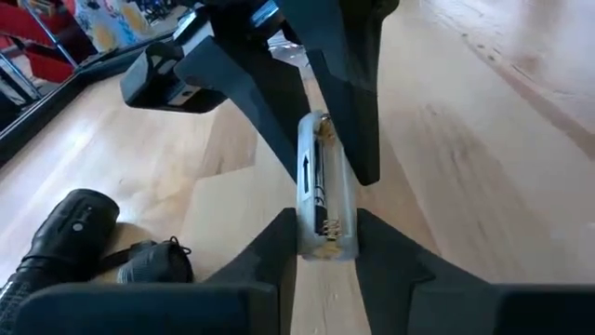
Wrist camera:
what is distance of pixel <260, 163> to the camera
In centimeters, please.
Approximately 19.6 centimeters.
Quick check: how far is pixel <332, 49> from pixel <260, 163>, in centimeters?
Approximately 10.9 centimeters.
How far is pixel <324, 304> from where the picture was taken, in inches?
Approximately 4.6 inches.
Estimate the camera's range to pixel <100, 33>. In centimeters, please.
Approximately 213.9 centimeters.
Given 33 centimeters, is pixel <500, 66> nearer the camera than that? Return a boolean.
True
